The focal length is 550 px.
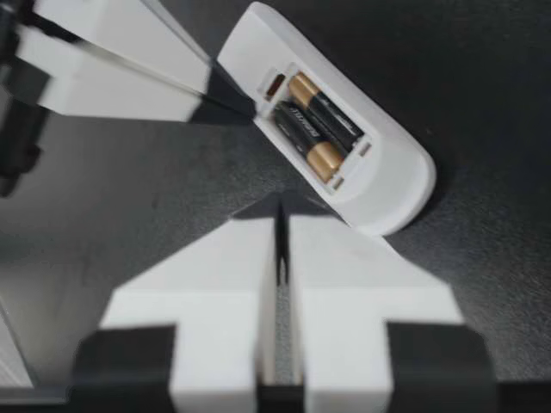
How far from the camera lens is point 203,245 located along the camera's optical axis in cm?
8.7

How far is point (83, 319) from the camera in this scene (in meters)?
0.414

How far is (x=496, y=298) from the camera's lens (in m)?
0.223

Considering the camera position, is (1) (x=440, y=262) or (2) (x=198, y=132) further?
(2) (x=198, y=132)

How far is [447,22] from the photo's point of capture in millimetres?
237

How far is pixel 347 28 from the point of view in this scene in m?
0.269

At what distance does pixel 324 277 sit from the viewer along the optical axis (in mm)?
72

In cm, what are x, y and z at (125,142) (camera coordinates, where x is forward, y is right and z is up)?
(38.4, -10.3, 5.0)

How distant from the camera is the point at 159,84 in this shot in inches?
7.81

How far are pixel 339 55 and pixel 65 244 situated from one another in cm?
27.4

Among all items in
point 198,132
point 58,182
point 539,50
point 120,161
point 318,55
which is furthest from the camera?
point 58,182

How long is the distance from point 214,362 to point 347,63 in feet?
0.766

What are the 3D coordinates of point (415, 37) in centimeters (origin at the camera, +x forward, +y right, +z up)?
(24.6, 6.4, 8.0)

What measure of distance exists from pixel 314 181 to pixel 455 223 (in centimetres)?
6.4

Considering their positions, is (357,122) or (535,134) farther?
(357,122)

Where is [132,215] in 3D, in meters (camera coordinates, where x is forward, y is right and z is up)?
(0.378, -0.097, -0.001)

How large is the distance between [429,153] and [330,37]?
0.267 ft

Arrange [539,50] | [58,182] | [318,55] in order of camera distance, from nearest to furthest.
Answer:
[539,50] < [318,55] < [58,182]

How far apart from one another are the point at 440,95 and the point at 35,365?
1.292ft

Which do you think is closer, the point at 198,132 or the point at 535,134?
the point at 535,134

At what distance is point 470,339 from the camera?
0.197 ft

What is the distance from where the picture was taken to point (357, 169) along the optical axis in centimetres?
23.7

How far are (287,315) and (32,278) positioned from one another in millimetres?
274
